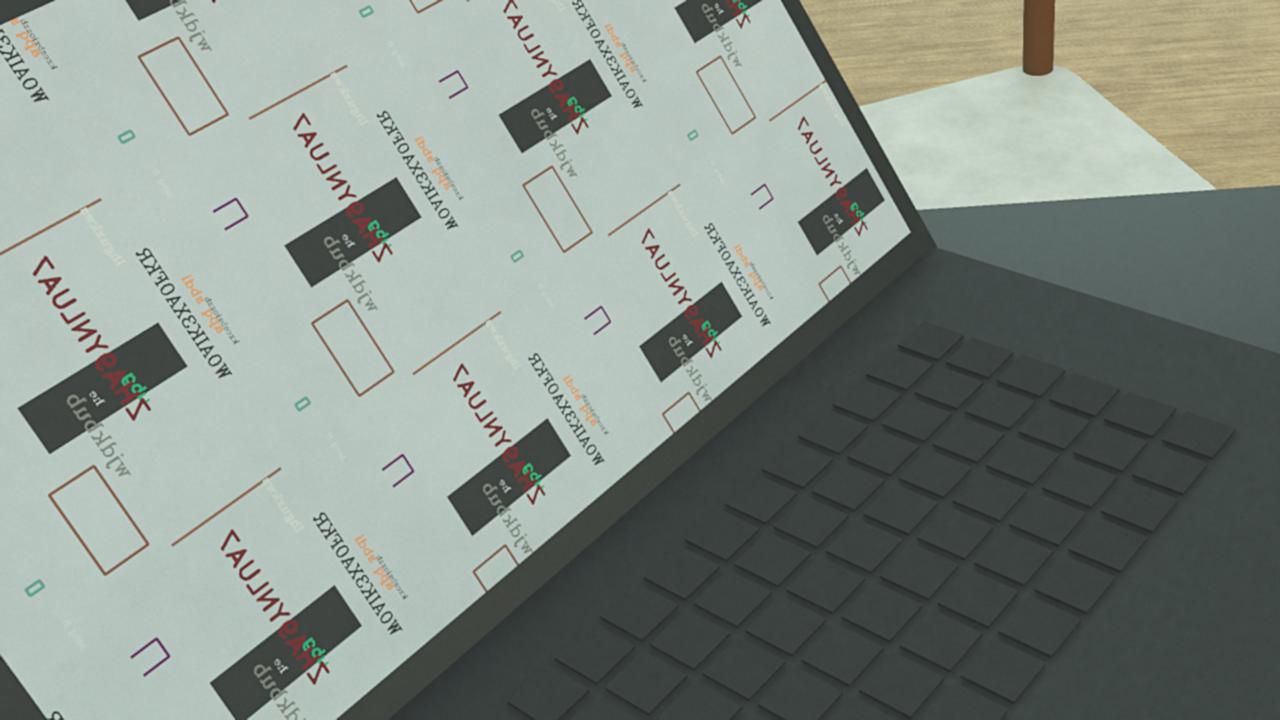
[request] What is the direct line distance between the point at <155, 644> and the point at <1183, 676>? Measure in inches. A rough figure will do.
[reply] Somewhere around 10in.
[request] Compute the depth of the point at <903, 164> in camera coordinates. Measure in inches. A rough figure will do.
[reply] 53in or so.
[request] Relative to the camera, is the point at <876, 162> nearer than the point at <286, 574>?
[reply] no
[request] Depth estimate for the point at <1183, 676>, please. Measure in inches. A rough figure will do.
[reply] 16in from the camera.
